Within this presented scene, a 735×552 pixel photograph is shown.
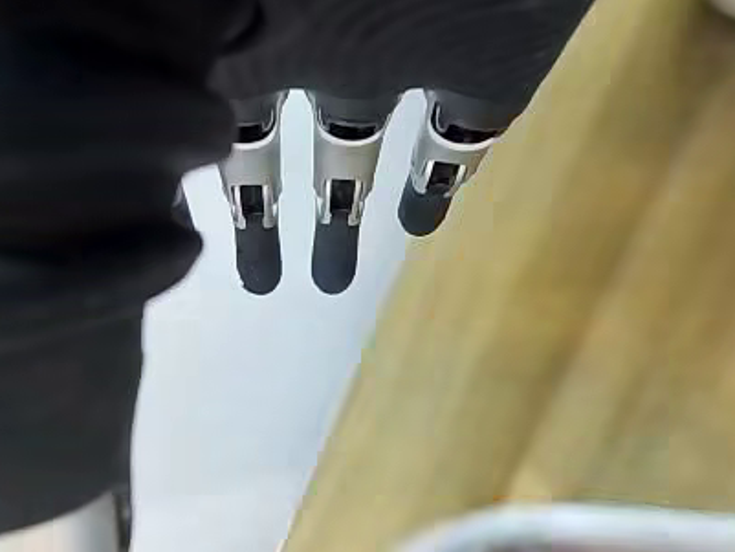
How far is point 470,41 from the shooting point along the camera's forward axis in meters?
0.07

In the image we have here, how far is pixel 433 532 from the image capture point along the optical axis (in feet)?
0.68

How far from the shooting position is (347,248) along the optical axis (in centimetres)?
16.2

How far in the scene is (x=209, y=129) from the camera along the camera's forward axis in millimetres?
54

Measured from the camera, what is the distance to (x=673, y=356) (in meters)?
0.17

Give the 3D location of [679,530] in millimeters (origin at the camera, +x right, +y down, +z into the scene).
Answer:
(72, 59, 133)

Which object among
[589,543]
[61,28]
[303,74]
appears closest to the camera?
[61,28]

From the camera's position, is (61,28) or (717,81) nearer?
(61,28)

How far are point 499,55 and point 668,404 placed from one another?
0.431 feet

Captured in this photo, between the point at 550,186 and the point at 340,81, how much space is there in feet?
0.49

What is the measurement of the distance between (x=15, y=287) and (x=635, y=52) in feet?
0.69

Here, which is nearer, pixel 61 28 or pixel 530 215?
pixel 61 28

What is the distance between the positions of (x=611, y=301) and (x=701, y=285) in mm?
32

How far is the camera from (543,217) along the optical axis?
204mm

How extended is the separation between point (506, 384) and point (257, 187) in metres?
0.12

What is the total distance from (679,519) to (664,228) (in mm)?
91

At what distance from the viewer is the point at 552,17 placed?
0.222ft

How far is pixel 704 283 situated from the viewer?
0.17 m

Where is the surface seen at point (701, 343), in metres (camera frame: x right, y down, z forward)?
(0.091, 0.019, 0.163)

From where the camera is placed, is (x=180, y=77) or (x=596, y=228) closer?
(x=180, y=77)

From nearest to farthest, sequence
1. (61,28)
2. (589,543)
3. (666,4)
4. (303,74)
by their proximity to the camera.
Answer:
1. (61,28)
2. (303,74)
3. (589,543)
4. (666,4)

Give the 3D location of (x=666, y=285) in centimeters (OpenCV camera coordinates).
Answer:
(9.0, 0.3, 18.0)

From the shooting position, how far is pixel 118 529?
58 millimetres
